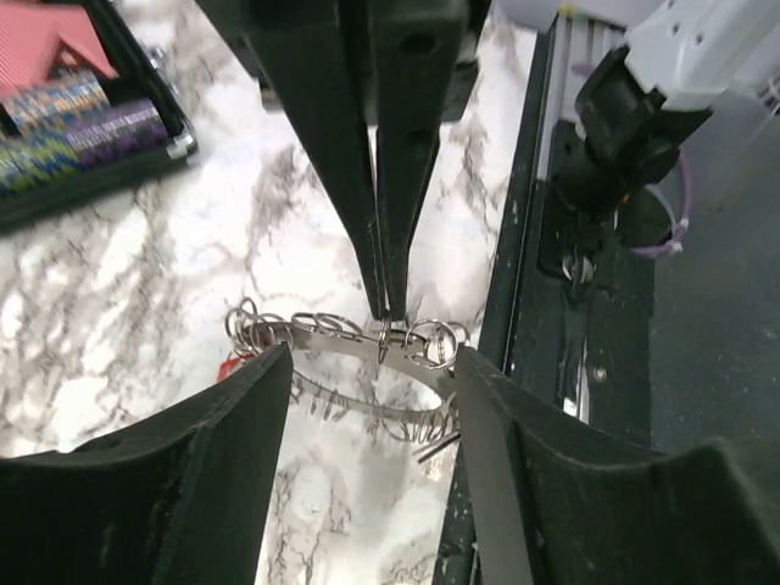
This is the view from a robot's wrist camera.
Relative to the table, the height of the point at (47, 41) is 3.1 cm.
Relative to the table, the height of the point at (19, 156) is 4.7 cm.
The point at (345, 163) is 23.7 cm above the table.
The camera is 34.6 cm above the table.
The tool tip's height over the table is 20.5 cm.
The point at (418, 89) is 26.4 cm above the table.
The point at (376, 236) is 21.0 cm above the table.
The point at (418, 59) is 27.4 cm above the table.
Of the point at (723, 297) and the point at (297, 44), the point at (723, 297) is lower.
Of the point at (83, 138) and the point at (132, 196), the point at (132, 196) is lower.
